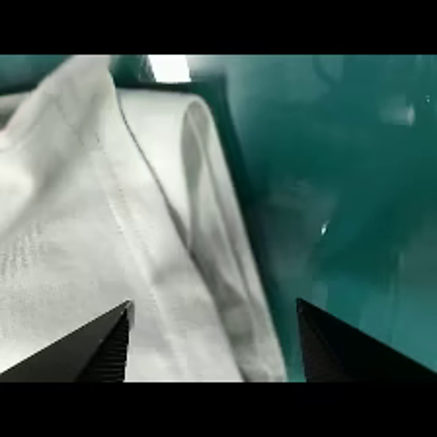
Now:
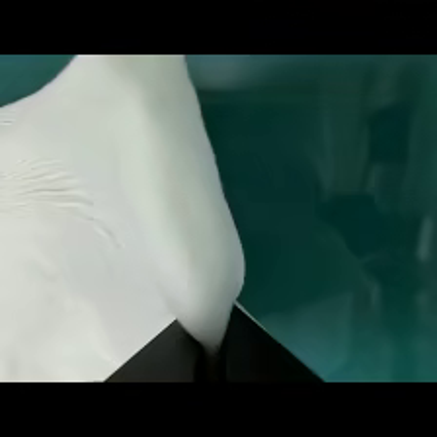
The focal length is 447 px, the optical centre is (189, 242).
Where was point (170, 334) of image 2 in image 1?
on the gripper
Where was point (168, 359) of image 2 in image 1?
on the gripper
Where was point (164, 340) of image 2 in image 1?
on the gripper
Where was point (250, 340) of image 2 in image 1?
on the gripper
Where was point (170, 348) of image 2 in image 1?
on the gripper
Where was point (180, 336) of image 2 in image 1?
on the gripper
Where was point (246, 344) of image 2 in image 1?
on the gripper
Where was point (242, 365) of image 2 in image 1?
on the gripper
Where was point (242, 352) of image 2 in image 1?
on the gripper
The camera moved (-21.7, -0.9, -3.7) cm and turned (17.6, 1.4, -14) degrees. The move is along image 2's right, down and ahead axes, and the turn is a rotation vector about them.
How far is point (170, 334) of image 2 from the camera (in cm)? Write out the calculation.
In image 1: it moves with the camera, so can't triangulate
Depth by eye ≈ 13.4 cm
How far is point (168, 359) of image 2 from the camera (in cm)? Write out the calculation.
In image 1: it moves with the camera, so can't triangulate
Depth by eye ≈ 11.7 cm
